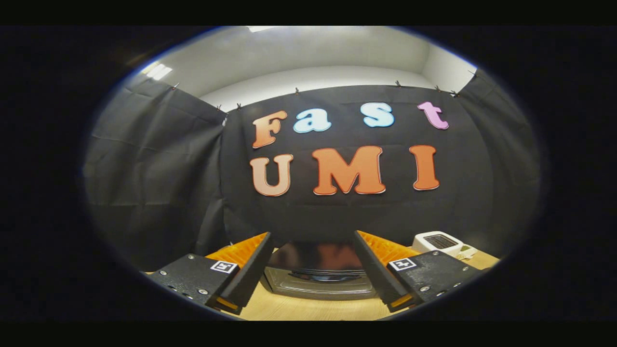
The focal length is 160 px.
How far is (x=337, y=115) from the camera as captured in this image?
0.783 metres

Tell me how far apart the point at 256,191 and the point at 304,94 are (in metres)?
0.743

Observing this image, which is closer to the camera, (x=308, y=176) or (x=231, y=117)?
(x=308, y=176)

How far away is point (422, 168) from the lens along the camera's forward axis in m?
0.644

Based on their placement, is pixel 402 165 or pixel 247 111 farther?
pixel 247 111

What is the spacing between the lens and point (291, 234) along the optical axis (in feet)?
2.624

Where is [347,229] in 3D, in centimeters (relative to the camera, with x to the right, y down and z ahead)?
(16.8, 27.8, 72.2)

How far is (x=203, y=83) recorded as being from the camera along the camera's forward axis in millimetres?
1371

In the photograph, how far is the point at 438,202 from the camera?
60.5 centimetres

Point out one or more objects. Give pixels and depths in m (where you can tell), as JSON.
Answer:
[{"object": "oven", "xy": [317, 276]}, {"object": "worktop", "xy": [309, 309]}, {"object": "white box", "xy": [436, 240], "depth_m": 0.375}]

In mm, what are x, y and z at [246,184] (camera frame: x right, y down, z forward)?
(-407, 35, 909)

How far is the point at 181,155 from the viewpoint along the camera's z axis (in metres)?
0.701

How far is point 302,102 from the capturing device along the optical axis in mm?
844

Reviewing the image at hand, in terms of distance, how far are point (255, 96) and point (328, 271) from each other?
1.928 meters

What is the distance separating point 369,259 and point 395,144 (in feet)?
2.442

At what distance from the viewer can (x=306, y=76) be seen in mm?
1458

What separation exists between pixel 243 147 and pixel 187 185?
0.468 metres

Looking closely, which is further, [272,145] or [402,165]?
[272,145]
